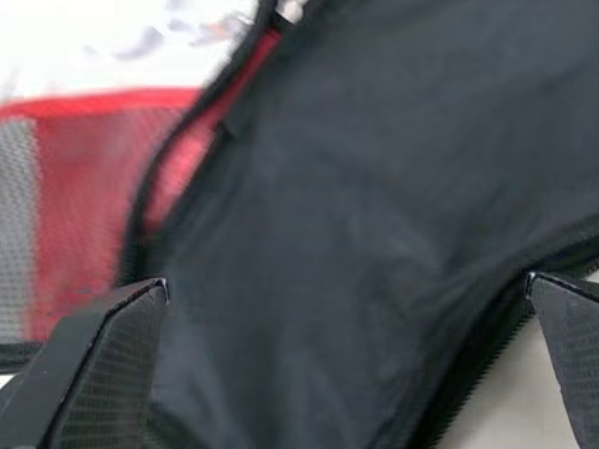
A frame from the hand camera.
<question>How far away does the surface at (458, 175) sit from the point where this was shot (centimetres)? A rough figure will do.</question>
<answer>19 centimetres</answer>
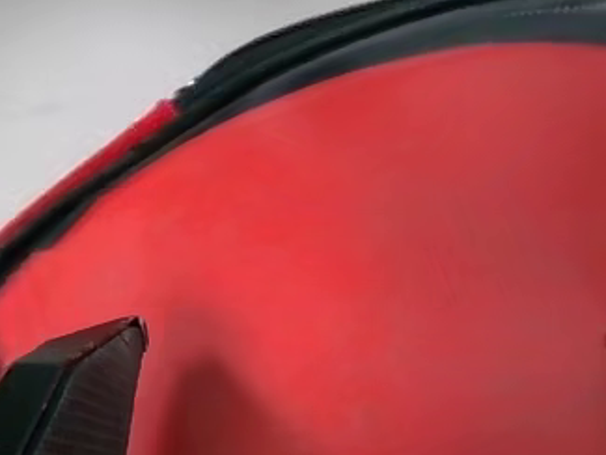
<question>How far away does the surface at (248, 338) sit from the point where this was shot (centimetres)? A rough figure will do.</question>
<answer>11 centimetres</answer>
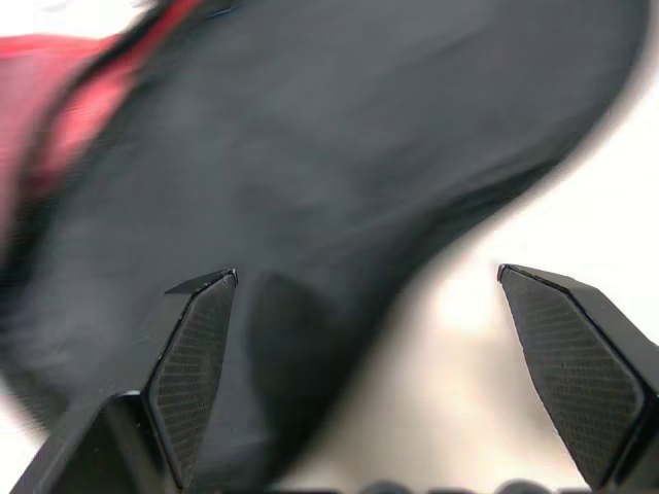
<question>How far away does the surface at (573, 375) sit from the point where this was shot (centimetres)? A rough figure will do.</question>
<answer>7 centimetres</answer>
